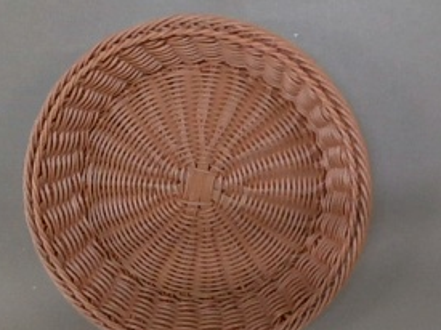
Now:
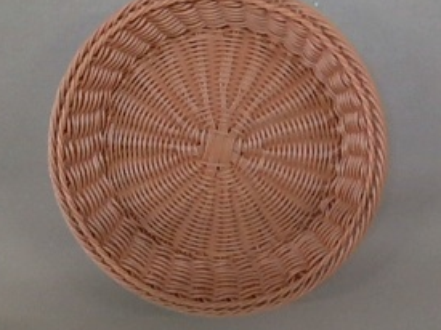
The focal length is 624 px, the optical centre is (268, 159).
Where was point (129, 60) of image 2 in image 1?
[104, 98]
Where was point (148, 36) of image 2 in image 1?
[123, 74]
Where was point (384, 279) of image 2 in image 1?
[376, 317]
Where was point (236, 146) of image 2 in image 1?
[217, 184]
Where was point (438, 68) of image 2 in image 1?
[425, 96]
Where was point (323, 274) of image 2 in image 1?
[308, 316]
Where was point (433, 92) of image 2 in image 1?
[421, 121]
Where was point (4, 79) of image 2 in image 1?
out of view
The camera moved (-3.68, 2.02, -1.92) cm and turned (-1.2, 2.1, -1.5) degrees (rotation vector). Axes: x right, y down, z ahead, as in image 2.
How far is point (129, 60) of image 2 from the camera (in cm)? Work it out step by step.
Same point in image 1: (104, 98)
Lens distortion: small
Corrected for the turn = (104, 98) rotated by (1.2, -2.1, 1.5) degrees = (81, 79)
Disparity in x = 81 - 129 = -48 px
Pixels from centre = 81 - 268 = -187 px
Depth = (focal length * move right - pixels from centre * move ahead) / disparity = (624 * (-3.68) - (-187) * (-1.92)) / (-48) = (-2296.32 - 359.04) / (-48) = -2655.36 / (-48) = 55.3 cm
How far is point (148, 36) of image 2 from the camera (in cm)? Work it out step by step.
Same point in image 1: (123, 74)
Lens distortion: small
Corrected for the turn = (123, 74) rotated by (1.2, -2.1, 1.5) degrees = (101, 56)
Disparity in x = 101 - 148 = -47 px
Pixels from centre = 101 - 268 = -167 px
Depth = (focal length * move right - pixels from centre * move ahead) / disparity = (624 * (-3.68) - (-167) * (-1.92)) / (-47) = (-2296.32 - 320.64) / (-47) = -2616.96 / (-47) = 55.7 cm
